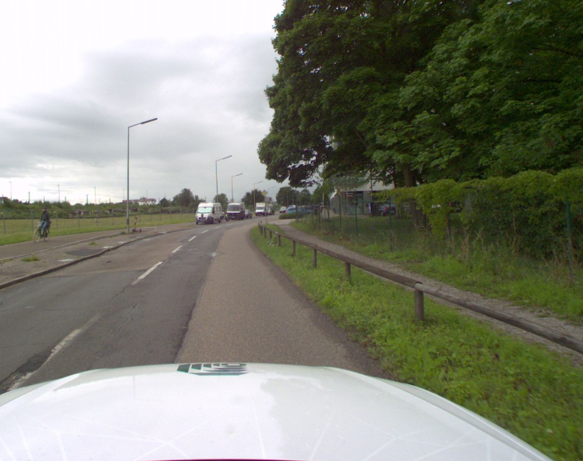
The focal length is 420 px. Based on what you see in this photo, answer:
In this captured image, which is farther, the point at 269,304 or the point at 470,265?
the point at 470,265

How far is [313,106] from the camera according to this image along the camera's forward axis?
17.7 metres

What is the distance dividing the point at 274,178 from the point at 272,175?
3.01 feet

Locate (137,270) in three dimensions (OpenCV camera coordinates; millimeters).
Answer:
(-4016, 1041, 10564)

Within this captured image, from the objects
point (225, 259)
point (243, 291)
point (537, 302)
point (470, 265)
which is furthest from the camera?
point (225, 259)

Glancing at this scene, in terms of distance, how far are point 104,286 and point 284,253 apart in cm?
577

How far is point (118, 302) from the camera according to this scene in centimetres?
667

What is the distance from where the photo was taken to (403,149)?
14770mm

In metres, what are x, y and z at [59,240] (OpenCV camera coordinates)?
(-13.16, 0.64, 22.06)

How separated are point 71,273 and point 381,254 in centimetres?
853

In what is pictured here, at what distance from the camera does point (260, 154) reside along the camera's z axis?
82.9 ft

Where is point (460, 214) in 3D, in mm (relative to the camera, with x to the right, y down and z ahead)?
(3262, -339, 9329)

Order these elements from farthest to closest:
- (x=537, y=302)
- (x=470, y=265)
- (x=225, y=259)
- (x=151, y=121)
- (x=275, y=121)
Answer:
(x=151, y=121)
(x=275, y=121)
(x=225, y=259)
(x=470, y=265)
(x=537, y=302)

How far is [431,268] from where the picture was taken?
9580 millimetres

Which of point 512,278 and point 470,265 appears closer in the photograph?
point 512,278

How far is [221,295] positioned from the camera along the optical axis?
719cm

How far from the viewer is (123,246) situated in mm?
20462

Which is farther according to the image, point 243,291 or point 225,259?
point 225,259

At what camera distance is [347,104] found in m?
17.0

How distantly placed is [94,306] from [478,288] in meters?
6.23

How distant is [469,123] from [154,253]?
1107cm

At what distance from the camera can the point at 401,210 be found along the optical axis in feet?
39.9

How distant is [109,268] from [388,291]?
784cm
